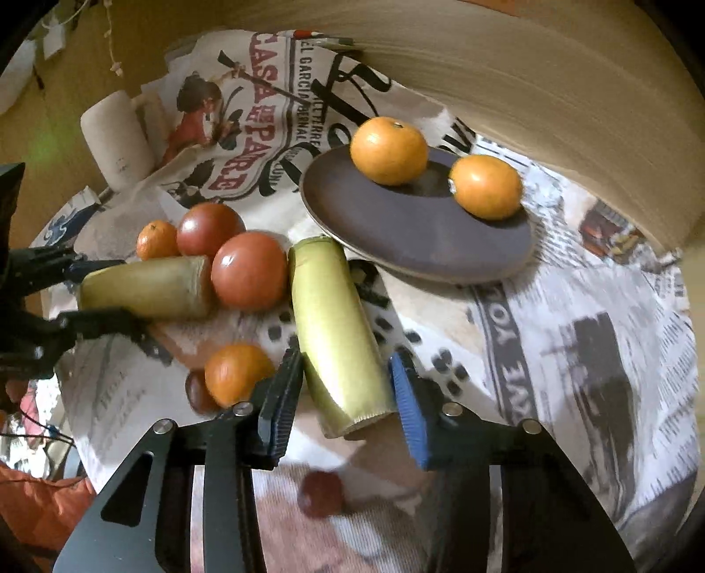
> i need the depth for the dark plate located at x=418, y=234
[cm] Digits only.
19.0
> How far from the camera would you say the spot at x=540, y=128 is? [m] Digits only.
0.205
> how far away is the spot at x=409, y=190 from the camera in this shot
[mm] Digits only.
221
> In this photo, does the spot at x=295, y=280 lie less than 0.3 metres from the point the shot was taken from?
Yes
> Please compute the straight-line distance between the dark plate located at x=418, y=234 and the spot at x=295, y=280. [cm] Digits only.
9.9
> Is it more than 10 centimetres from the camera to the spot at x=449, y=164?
Yes
